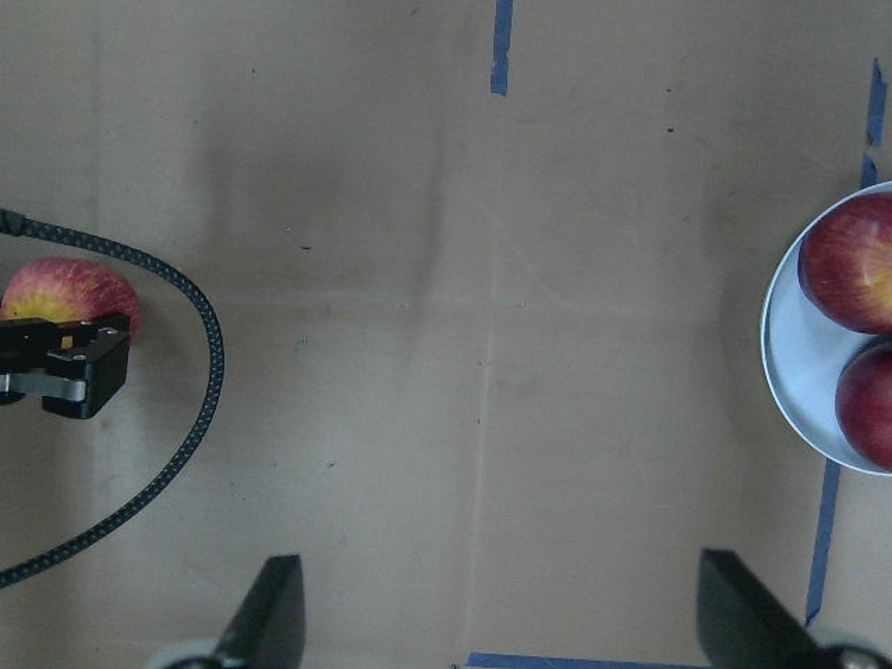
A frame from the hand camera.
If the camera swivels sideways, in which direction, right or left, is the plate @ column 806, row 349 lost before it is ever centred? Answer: left
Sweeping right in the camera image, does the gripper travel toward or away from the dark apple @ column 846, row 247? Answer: toward
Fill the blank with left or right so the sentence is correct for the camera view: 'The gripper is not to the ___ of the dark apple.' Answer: right
